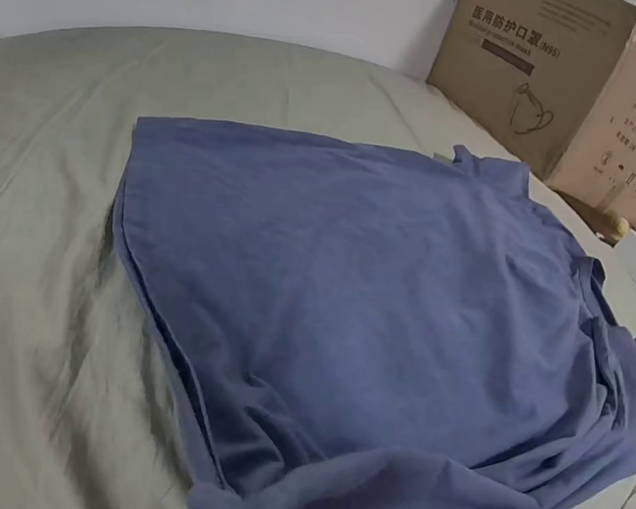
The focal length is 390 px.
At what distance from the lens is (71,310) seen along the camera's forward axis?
0.673 ft

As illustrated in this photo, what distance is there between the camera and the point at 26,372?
166mm

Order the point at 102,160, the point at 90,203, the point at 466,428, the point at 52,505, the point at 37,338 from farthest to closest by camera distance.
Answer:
the point at 102,160 → the point at 90,203 → the point at 466,428 → the point at 37,338 → the point at 52,505

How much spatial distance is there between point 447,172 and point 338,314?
35.4 cm

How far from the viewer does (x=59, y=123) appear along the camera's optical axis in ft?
1.227

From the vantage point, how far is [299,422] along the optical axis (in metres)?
0.197

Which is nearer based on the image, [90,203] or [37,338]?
[37,338]

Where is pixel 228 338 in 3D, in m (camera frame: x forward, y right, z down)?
(0.224, -0.053, 0.050)

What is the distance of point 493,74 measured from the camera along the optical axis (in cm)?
95.9

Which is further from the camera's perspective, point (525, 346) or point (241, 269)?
point (525, 346)

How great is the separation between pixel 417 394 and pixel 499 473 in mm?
77

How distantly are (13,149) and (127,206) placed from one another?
18.2cm

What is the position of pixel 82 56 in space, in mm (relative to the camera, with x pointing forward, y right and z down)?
(594, -410, -406)

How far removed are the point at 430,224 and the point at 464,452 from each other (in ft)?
0.814

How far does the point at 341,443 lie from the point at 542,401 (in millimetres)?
194

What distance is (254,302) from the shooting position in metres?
0.252

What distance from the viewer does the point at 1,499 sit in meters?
0.113

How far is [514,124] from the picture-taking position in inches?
35.27

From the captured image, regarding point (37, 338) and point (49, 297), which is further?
point (49, 297)

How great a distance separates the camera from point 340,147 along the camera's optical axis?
0.474 m

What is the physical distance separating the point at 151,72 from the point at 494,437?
2.151 ft

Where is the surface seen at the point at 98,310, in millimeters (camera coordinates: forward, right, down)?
(212, -135, 31)

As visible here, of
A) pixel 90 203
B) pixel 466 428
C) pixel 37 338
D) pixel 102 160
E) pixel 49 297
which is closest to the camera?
pixel 37 338
